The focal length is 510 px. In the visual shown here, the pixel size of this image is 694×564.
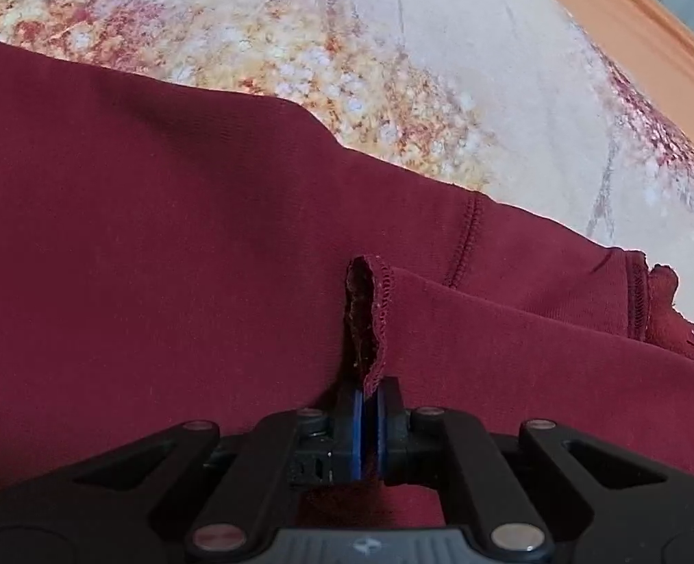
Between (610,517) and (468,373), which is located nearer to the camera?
(610,517)

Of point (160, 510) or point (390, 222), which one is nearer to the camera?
point (160, 510)

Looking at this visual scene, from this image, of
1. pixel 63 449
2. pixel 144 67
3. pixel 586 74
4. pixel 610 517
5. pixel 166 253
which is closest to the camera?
pixel 610 517

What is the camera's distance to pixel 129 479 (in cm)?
8.4

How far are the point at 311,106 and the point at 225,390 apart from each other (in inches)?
4.33

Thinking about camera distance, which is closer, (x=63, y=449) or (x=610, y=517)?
(x=610, y=517)

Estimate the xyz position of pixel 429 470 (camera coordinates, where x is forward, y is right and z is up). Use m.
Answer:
(0.101, 0.017, -0.039)

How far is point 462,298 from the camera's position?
0.521ft

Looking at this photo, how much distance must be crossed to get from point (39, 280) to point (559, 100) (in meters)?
0.253

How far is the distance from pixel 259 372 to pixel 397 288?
47 mm

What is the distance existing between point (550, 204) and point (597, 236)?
3.2 centimetres

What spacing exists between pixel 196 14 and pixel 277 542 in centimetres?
18.8

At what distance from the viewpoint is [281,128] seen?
154 mm

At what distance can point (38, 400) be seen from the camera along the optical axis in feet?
0.381

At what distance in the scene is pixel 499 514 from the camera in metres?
0.066

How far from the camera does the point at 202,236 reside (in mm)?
143

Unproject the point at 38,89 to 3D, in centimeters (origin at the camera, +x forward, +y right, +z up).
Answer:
(13.3, -9.9, 6.0)

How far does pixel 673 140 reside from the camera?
270 mm

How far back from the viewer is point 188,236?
142 millimetres

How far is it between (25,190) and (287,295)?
0.282 feet

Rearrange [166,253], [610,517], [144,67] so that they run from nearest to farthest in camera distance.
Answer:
[610,517], [166,253], [144,67]

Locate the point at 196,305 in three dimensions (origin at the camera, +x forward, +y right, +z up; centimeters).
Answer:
(13.9, -4.2, -0.7)

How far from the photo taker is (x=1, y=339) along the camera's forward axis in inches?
4.66
